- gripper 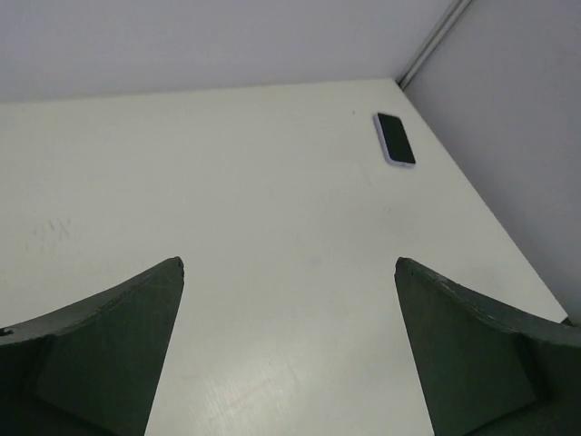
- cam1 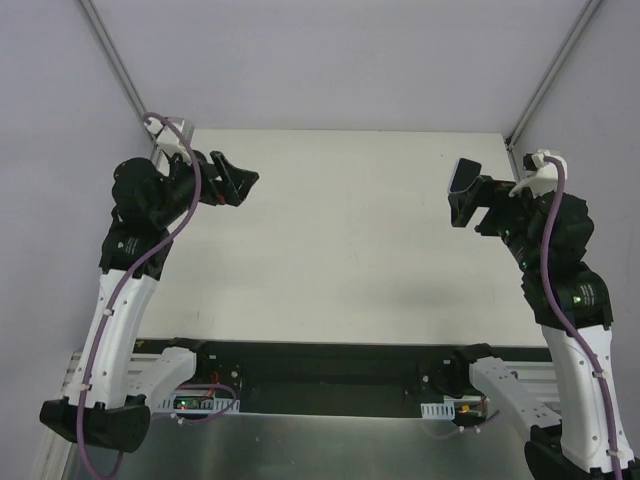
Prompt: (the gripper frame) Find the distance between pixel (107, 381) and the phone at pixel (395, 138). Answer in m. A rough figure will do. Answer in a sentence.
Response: The direct distance between pixel (107, 381) and the phone at pixel (395, 138) works out to 0.81 meters.

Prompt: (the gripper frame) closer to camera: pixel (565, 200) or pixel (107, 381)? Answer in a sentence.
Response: Of pixel (565, 200) and pixel (107, 381), the one in front from the camera's view is pixel (107, 381).

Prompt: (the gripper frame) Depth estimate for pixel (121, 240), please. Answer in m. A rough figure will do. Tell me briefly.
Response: The camera sees pixel (121, 240) at a depth of 0.49 meters.

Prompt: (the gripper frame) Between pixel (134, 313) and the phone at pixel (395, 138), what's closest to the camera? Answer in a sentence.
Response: Looking at pixel (134, 313) and the phone at pixel (395, 138), what sits nearer the lens is pixel (134, 313).

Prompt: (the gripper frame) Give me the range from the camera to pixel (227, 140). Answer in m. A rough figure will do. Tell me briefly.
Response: Pixel (227, 140) sits 0.64 meters from the camera.

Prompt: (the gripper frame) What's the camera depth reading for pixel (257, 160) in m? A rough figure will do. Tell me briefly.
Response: The camera sees pixel (257, 160) at a depth of 0.64 meters.

